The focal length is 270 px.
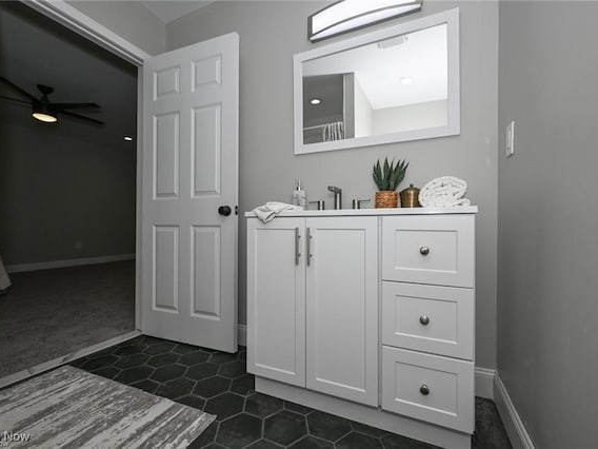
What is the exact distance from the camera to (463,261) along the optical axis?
3.15 ft

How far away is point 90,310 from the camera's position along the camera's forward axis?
2.60 metres

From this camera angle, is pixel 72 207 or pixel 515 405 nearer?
pixel 515 405

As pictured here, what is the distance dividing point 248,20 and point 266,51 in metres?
0.30

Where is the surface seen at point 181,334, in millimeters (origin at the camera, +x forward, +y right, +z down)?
(1949, -826, 778)

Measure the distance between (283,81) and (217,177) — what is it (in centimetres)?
79

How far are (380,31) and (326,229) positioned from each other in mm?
1206

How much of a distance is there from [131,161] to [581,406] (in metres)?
7.59

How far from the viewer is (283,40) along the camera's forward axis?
72.0 inches

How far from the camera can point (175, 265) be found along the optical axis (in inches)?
78.1

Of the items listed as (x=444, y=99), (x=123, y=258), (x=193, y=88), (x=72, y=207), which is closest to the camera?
(x=444, y=99)

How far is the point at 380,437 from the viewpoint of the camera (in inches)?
42.2

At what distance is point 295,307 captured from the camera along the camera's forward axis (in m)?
1.26

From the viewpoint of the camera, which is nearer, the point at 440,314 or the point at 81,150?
the point at 440,314

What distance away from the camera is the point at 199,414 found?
121 cm

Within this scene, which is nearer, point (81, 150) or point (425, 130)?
point (425, 130)

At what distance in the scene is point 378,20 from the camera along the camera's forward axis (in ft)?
4.99

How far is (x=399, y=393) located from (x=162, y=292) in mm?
1705

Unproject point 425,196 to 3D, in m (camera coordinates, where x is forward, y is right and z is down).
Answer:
(1.19, 0.57, -0.13)

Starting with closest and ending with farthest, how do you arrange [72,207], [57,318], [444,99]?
1. [444,99]
2. [57,318]
3. [72,207]

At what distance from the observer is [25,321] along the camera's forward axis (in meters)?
2.27

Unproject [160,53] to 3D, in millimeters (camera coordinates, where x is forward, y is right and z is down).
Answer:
(2301, -1148, -1426)

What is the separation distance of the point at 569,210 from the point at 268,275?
111 centimetres
